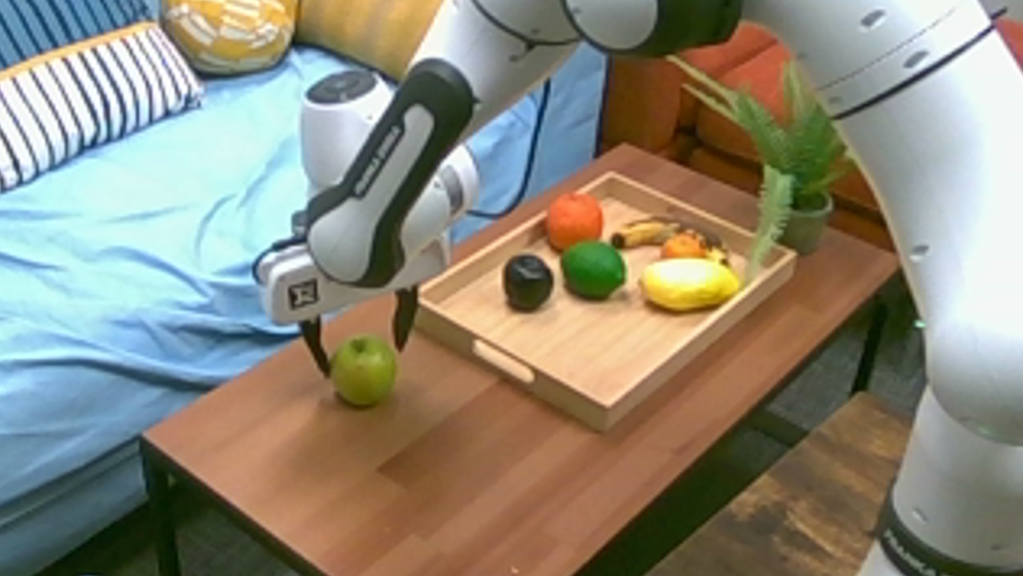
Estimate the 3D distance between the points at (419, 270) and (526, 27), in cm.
41.9
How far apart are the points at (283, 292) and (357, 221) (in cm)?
21.5
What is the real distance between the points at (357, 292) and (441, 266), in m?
0.094
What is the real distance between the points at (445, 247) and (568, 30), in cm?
39.9
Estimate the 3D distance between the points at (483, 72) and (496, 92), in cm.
1.9
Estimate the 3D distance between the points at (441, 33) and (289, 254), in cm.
34.9
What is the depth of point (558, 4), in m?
0.938
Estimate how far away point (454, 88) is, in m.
0.983
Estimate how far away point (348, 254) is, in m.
1.104
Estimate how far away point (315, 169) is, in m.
1.198
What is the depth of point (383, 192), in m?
1.062
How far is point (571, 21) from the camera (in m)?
0.952
